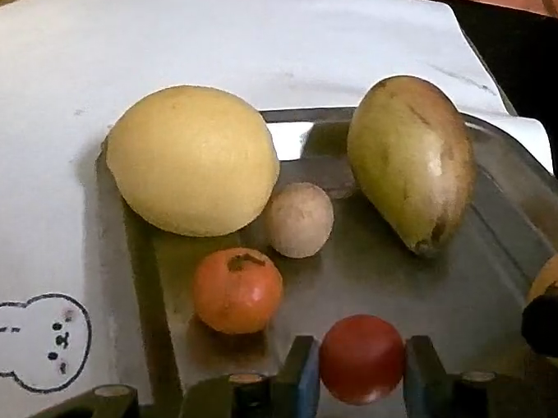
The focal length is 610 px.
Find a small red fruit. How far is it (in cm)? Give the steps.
Pixel: (362, 351)
Opposite edges: (362, 314), (362, 404)
Apparent size = 404 − 314 = 90 px
Real size ≈ 2.3 cm
Depth = focal length × real size ÷ apparent size = 610 × 2.3 ÷ 90 = 15.6 cm
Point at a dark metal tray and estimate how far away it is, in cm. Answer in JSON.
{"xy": [462, 296], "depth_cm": 23.0}
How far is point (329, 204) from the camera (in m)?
0.23
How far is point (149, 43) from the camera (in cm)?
34.5
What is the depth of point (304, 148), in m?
0.28
